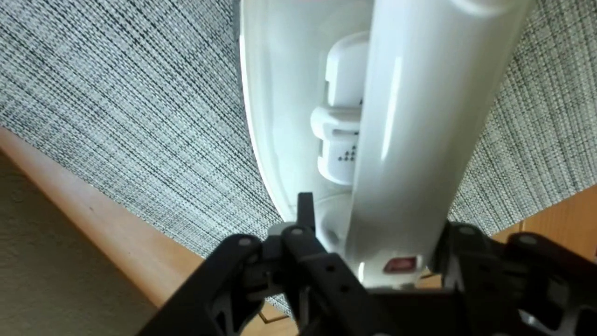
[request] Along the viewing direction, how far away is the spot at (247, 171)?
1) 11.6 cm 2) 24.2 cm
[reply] 2
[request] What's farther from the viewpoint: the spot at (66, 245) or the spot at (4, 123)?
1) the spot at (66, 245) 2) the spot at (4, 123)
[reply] 1
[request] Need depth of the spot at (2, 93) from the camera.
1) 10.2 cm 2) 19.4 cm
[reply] 2
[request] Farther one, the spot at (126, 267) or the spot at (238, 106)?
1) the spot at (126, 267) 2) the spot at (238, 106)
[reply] 1
